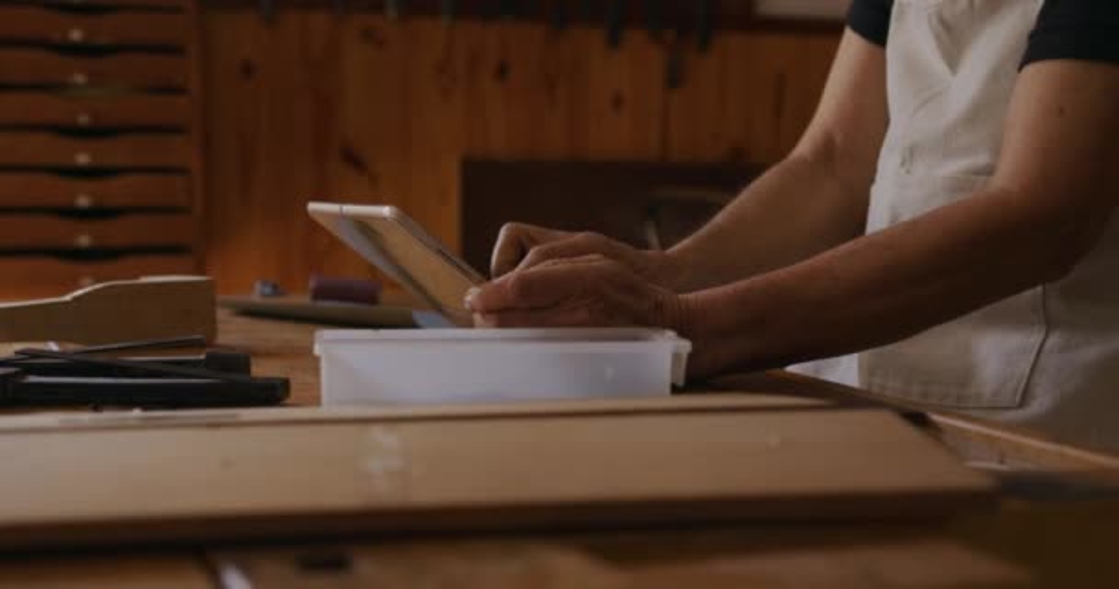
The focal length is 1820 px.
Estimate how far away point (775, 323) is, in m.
1.492
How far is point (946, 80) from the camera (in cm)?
199.6
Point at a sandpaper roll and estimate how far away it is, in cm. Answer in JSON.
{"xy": [345, 289], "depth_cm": 221.8}
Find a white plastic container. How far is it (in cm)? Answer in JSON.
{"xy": [496, 365], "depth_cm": 131.8}
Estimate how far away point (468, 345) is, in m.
1.312
